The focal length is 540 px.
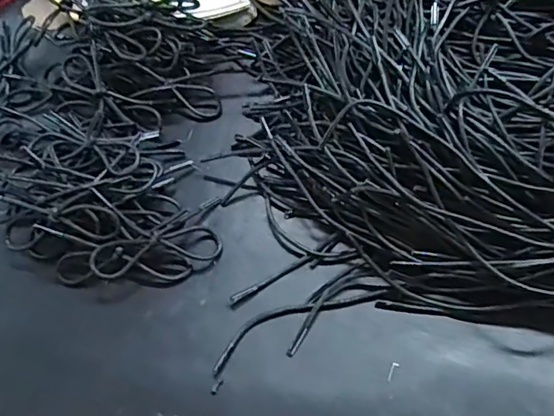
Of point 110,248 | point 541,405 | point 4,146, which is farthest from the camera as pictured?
point 4,146

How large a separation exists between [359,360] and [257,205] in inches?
4.16

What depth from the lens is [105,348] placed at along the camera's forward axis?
29.5 centimetres

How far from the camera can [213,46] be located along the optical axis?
375 mm

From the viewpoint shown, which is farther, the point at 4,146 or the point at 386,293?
the point at 4,146

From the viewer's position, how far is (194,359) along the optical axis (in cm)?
28.4

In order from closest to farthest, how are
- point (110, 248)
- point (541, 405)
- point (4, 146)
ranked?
point (541, 405)
point (110, 248)
point (4, 146)

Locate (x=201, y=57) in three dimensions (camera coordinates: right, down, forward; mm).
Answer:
(-51, -102, 369)

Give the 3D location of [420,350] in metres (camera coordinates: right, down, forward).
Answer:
(0.075, 0.074, 0.279)

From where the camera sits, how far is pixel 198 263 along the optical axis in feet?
1.02

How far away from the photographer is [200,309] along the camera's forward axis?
11.77 inches

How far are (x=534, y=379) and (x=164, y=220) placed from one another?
0.21 m

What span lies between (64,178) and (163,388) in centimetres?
13.6

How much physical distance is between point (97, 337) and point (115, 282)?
3.0 cm

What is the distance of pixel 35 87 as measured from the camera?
37.8cm

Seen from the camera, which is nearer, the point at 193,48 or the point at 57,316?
the point at 57,316

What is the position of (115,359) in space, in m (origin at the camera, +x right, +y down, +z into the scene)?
(-0.084, 0.078, 0.291)

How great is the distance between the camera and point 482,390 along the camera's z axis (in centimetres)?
26.7

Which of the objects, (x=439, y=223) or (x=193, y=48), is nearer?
(x=439, y=223)

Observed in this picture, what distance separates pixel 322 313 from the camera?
29.3 cm

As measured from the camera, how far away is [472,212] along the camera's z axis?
10.83 inches

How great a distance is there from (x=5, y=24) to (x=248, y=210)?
24.2 cm

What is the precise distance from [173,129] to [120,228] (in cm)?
7.9
